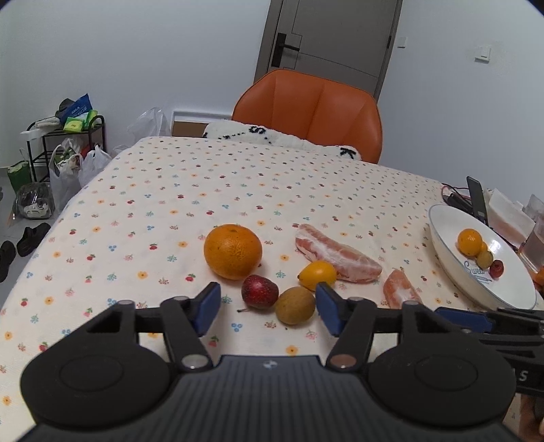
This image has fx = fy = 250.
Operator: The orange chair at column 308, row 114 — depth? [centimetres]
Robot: 76.6 centimetres
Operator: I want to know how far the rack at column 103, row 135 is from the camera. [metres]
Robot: 1.389 metres
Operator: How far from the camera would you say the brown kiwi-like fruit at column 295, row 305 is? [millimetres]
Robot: 157 millimetres
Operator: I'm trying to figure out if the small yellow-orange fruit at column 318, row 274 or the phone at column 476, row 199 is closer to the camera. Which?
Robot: the small yellow-orange fruit
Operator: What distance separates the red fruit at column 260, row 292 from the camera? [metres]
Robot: 0.158 metres
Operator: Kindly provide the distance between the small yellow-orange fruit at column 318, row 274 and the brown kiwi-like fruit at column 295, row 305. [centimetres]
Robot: 3.8 centimetres
